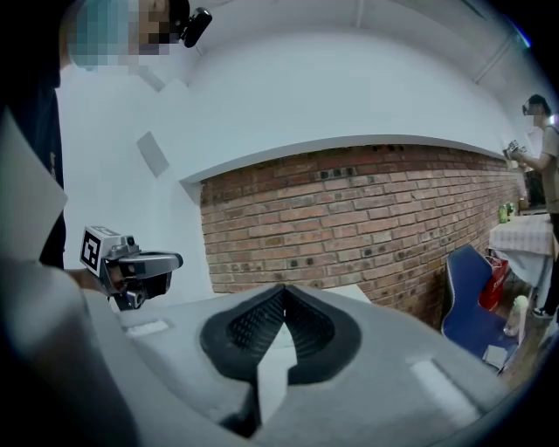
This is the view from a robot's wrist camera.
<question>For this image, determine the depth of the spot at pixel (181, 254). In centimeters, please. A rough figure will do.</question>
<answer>57 cm.</answer>
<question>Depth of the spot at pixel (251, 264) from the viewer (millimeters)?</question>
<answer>669 mm.</answer>
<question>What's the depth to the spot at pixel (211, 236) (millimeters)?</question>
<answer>717 mm.</answer>
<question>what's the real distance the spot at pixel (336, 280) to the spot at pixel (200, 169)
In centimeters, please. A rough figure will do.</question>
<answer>88 cm.</answer>
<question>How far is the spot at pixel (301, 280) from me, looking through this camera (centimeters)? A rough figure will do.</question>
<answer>62 cm.</answer>
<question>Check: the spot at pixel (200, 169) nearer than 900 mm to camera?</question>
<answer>Yep.</answer>
